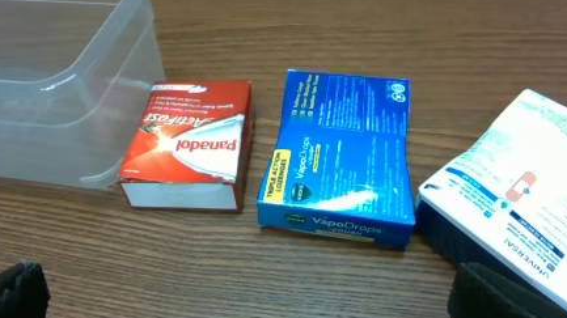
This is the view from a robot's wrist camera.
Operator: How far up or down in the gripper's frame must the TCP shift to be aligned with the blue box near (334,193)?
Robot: down 5 cm
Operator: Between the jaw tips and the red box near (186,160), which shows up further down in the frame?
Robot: the jaw tips
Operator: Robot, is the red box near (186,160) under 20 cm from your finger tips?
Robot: yep
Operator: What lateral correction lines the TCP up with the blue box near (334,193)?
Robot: right 5 cm
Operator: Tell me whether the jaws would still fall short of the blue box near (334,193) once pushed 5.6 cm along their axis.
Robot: yep
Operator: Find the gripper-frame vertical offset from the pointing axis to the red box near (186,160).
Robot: down 5 cm
